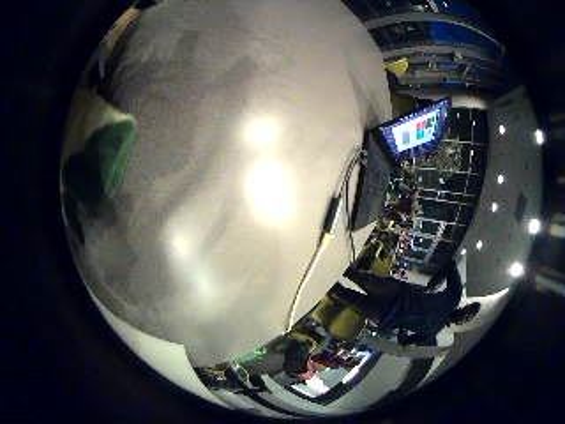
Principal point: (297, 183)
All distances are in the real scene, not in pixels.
I'd like to know the distance between the point at (272, 145) and the point at (361, 103).

Straight line: 285 mm.

What depth does the camera see the point at (258, 174) at?

It's roughly 129 mm from the lens.

camera to the point at (216, 251) distance pls

It's about 102 mm away.

By how much does the camera's distance to the point at (272, 145) exceed its distance to the point at (225, 177)?

Around 30 mm deeper.

Which sits further from the lens, the point at (364, 138) or the point at (387, 258)?

The point at (387, 258) is further.

Could you check if the point at (361, 103) is closer to the camera than 680 mm?

yes

